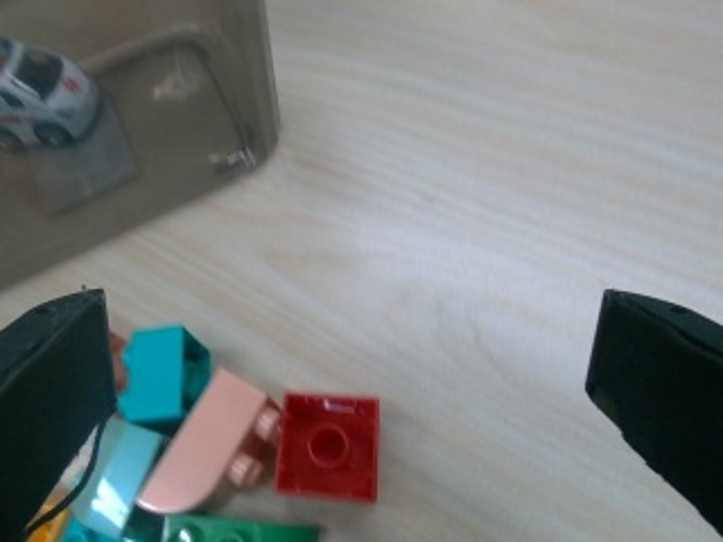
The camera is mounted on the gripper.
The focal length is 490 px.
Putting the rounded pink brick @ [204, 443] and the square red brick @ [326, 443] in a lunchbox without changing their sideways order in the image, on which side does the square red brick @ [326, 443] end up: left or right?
Right.
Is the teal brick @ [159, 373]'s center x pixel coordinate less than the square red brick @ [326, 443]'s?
Yes.
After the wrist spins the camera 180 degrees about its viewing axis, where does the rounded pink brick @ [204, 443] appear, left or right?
Right.
